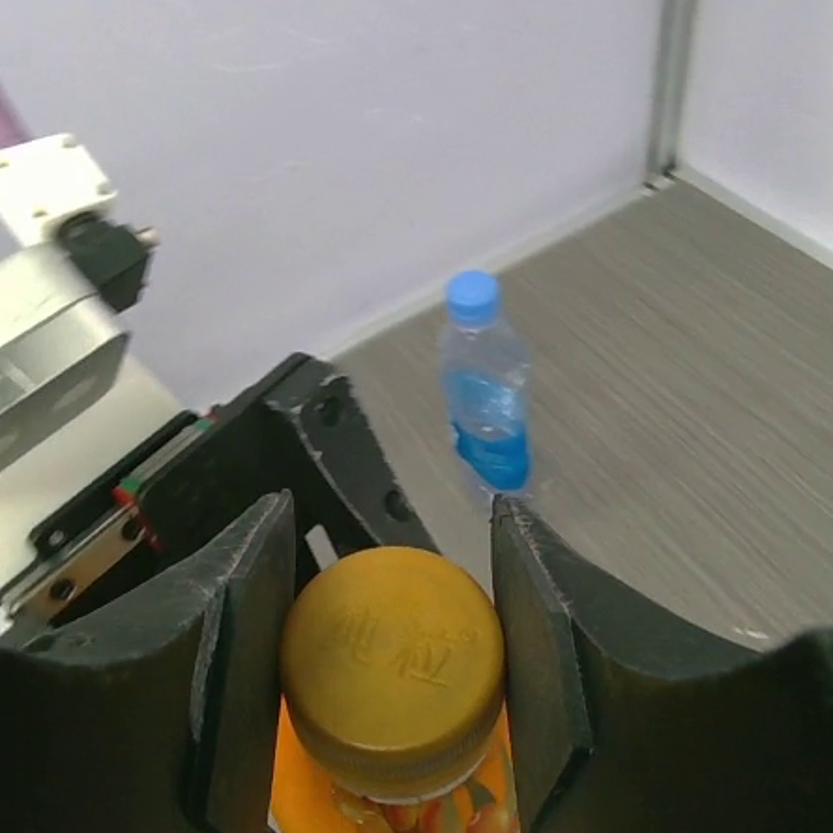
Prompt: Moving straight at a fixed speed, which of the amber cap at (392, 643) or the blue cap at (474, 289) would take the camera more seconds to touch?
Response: The blue cap.

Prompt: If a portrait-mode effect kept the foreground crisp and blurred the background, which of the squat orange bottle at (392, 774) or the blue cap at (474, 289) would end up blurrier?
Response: The blue cap.

